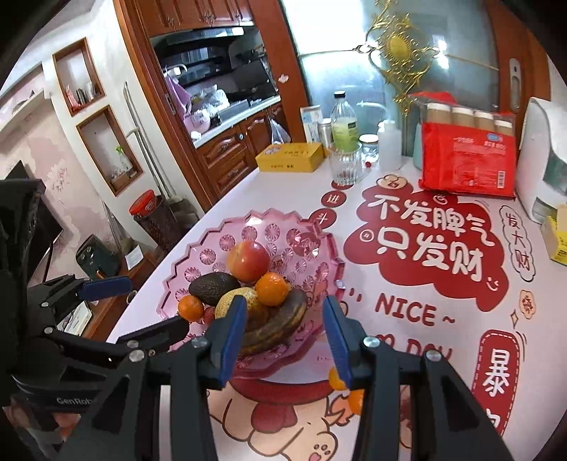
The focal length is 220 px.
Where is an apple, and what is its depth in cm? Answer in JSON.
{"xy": [248, 261], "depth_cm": 31.6}
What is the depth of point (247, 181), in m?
0.622
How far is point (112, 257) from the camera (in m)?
1.125
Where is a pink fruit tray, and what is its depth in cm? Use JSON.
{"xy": [220, 245], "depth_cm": 37.7}
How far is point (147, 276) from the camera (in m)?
1.188
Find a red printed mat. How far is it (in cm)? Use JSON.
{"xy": [432, 231], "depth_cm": 33.5}
